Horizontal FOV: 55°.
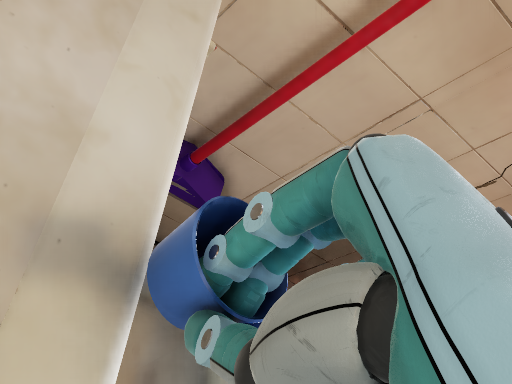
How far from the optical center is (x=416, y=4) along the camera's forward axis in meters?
0.549

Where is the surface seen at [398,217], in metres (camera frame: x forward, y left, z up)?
(0.105, -0.031, -0.005)

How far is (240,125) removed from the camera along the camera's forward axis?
74.7 cm

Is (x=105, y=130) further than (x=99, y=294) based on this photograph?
Yes

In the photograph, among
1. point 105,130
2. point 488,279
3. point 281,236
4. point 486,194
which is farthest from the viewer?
point 486,194

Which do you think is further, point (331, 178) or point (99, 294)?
point (99, 294)

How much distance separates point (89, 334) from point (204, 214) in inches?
2.64

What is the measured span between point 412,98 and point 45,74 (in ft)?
1.987

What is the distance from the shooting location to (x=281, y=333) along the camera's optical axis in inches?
4.28

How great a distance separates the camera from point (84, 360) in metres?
0.192

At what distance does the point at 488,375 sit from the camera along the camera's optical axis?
71 mm

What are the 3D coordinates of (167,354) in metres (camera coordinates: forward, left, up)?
(0.347, 0.063, -0.116)

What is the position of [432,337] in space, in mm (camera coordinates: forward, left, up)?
(80, -29, -24)

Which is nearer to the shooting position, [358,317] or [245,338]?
[358,317]

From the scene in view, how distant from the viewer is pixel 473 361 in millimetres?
73

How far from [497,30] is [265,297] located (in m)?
0.568

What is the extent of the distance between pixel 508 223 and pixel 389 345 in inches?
1.45

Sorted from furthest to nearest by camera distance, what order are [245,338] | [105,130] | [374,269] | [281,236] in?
[105,130] → [281,236] → [245,338] → [374,269]

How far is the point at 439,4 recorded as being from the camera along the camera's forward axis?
602mm

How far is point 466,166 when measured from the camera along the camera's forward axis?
83.5 cm

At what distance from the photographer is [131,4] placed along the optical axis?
0.936 feet

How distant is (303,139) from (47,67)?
62.5 centimetres
